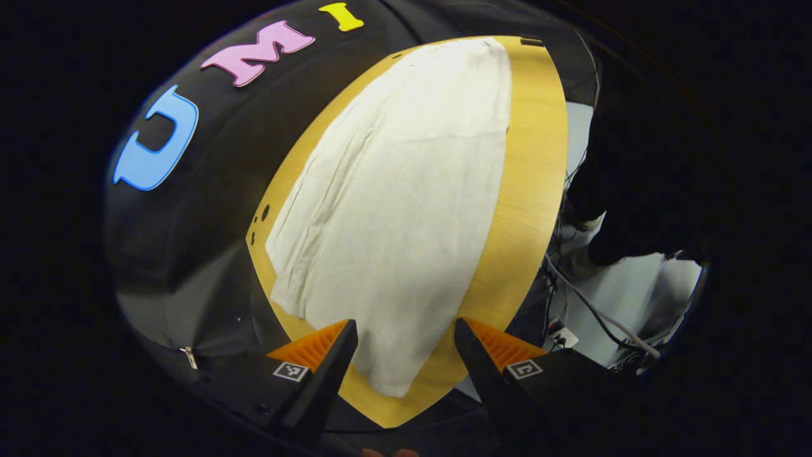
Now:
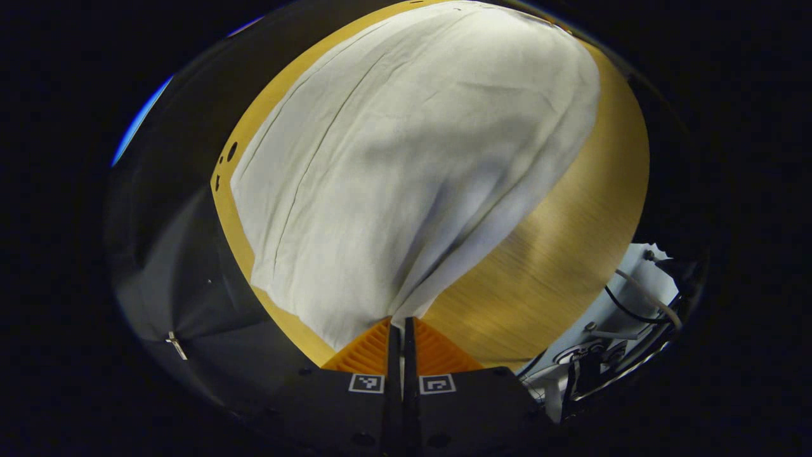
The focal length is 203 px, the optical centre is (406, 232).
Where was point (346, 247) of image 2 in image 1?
[349, 274]
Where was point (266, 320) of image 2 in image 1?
hidden
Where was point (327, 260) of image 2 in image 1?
[337, 285]
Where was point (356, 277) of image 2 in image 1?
[355, 294]
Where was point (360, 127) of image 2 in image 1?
[356, 196]
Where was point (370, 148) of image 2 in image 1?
[361, 209]
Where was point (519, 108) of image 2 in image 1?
[449, 163]
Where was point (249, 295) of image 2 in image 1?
[277, 336]
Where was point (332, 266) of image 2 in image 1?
[340, 289]
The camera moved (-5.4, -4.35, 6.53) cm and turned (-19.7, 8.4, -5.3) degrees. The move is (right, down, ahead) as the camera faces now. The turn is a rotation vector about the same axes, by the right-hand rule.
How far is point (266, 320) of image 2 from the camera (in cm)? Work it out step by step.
In image 1: hidden, so can't triangulate
Depth by eye ≈ 43.9 cm
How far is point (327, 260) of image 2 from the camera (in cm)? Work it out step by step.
In image 1: (337, 285)
Lens distortion: too large to triangulate
Depth by eye ≈ 16.6 cm
